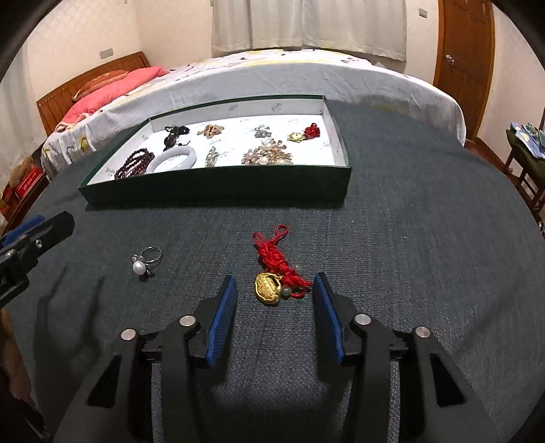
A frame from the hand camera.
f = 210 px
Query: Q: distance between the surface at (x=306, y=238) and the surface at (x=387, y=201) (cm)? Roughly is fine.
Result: 9
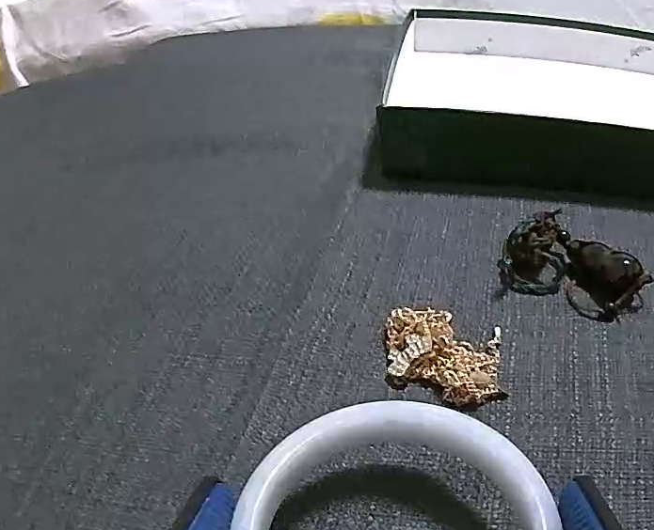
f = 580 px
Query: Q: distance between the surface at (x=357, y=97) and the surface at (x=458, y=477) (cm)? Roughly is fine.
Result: 26
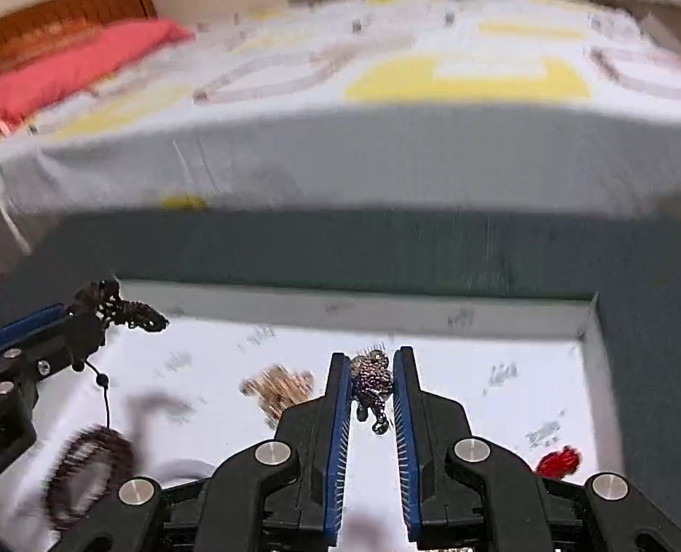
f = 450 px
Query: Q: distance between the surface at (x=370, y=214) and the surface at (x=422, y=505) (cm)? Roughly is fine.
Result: 36
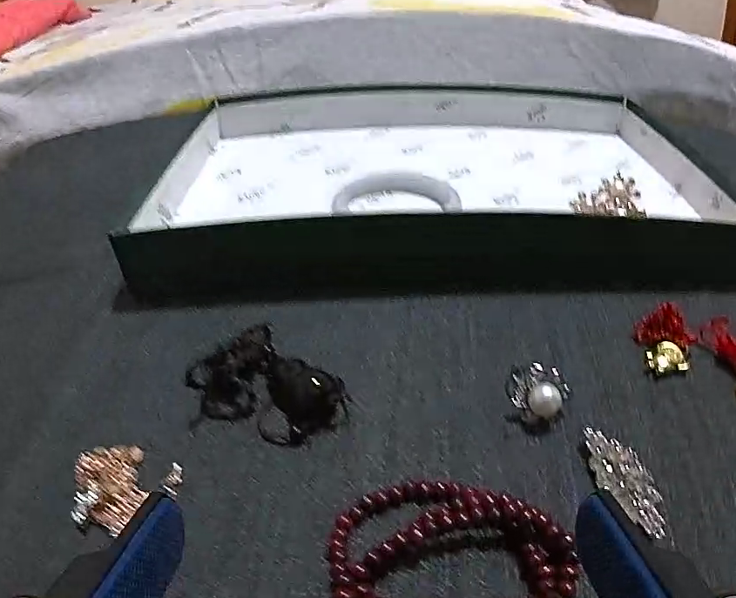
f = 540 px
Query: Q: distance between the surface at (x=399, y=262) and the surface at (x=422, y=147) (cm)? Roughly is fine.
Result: 17
